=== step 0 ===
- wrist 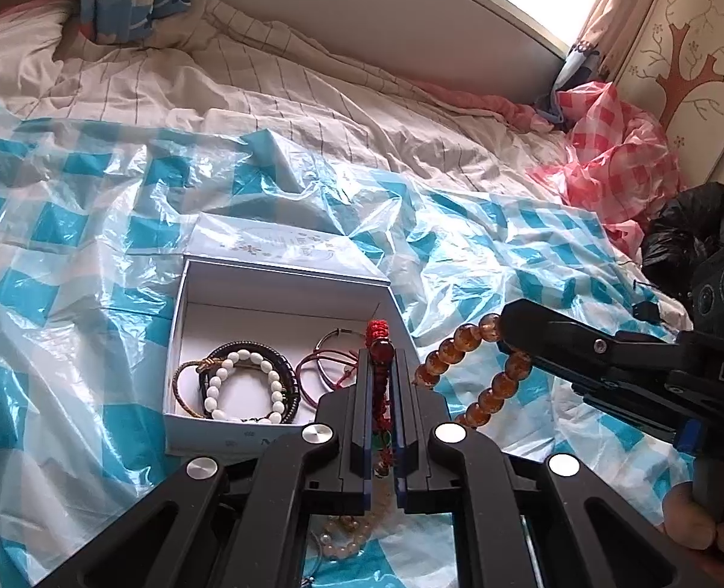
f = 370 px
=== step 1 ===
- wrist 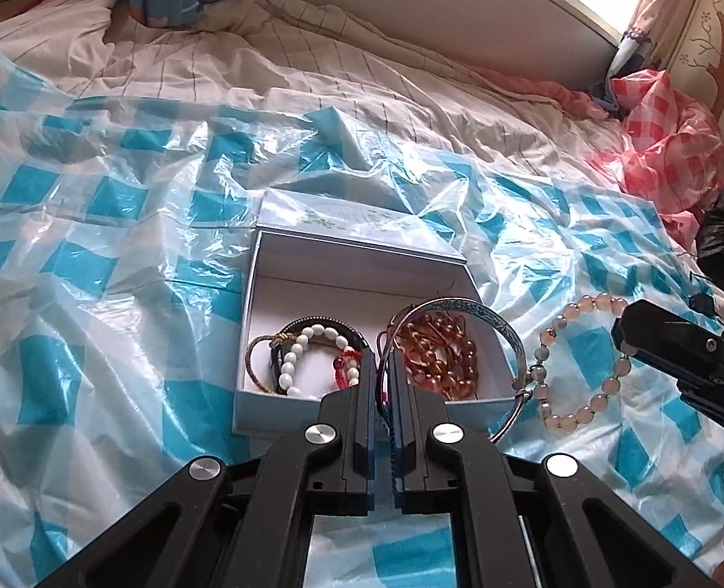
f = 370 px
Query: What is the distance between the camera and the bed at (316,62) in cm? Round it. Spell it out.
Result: Sixty-five centimetres.
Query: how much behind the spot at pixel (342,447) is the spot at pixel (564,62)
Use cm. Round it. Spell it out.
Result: Eighty-seven centimetres.
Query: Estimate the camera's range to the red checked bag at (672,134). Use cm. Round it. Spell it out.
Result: Seventy-eight centimetres.
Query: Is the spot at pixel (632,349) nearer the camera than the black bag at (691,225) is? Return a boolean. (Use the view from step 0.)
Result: True
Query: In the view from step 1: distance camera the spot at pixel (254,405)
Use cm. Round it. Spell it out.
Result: Eighteen centimetres.
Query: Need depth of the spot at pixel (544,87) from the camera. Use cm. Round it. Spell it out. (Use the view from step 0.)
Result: One hundred fourteen centimetres.
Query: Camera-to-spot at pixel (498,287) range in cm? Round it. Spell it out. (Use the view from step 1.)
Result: Thirty-six centimetres.
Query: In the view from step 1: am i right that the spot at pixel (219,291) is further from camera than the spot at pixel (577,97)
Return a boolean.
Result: False
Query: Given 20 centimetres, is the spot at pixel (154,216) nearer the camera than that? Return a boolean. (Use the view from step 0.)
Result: False
